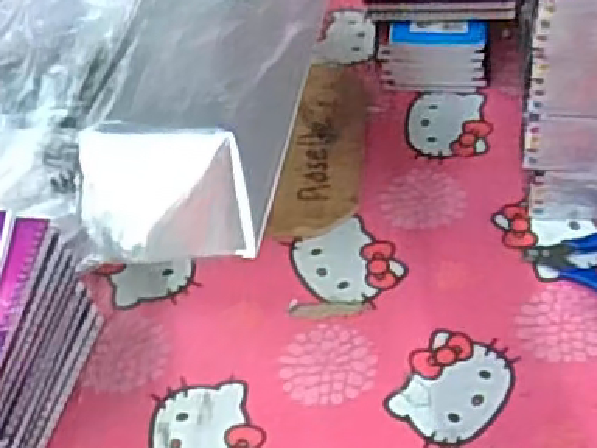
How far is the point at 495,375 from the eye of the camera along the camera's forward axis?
62.8 cm

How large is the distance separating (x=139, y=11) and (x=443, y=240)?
0.305 m

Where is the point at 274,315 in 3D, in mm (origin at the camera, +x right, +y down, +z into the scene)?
(-17, 66, 671)

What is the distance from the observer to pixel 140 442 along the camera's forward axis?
62.4 cm

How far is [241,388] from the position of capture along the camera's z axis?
0.642 m

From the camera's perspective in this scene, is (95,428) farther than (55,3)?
No

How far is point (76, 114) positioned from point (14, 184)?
0.068 meters

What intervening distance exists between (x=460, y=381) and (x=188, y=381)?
191mm

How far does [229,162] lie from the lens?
0.616 meters

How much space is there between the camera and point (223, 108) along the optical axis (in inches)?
24.95

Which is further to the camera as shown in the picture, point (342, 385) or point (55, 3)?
point (55, 3)

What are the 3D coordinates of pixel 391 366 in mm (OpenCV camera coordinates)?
(65, 100, 640)

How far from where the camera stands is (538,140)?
0.638m

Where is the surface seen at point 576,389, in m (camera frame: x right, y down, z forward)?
(0.190, 0.113, 0.614)

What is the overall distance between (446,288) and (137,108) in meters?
0.266

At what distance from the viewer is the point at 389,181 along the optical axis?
73.3 centimetres

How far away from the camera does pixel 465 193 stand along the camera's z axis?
2.363ft

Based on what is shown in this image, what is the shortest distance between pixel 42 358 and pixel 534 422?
32.7cm

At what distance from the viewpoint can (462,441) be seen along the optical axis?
23.75 inches

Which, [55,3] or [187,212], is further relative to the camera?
[55,3]

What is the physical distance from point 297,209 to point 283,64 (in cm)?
13.1
